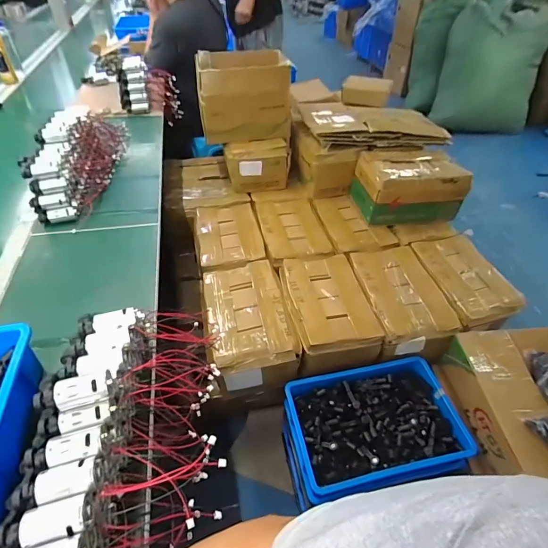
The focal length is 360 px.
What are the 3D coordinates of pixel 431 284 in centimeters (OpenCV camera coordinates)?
(50.4, 3.2, 114.3)

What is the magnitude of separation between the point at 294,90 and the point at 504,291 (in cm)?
143.3

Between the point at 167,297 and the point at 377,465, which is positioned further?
the point at 167,297

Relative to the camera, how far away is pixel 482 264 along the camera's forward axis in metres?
1.195

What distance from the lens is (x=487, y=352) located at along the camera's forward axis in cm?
96.0

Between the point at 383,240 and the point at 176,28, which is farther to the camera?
the point at 176,28

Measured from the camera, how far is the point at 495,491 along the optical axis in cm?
17.5

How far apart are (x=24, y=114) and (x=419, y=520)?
2.227 meters

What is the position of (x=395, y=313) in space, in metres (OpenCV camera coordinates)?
(0.357, 0.116, 1.051)

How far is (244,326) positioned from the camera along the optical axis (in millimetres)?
1018

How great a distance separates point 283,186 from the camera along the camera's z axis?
152.9 cm

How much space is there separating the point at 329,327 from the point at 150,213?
0.581m

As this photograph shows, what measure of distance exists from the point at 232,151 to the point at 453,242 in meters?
0.908

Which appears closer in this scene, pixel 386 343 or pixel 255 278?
pixel 386 343

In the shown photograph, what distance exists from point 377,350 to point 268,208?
0.694m

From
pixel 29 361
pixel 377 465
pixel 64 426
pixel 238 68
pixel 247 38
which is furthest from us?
pixel 247 38

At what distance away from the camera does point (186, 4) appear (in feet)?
5.164

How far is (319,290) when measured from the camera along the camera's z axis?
110.3cm

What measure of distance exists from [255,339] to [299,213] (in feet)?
1.870

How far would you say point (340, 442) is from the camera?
2.881ft

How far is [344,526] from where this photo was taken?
24.4 cm

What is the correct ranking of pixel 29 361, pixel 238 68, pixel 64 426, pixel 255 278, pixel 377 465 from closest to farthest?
pixel 64 426
pixel 29 361
pixel 377 465
pixel 255 278
pixel 238 68

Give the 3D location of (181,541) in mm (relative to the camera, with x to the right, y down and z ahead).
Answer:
(-131, 377, 505)
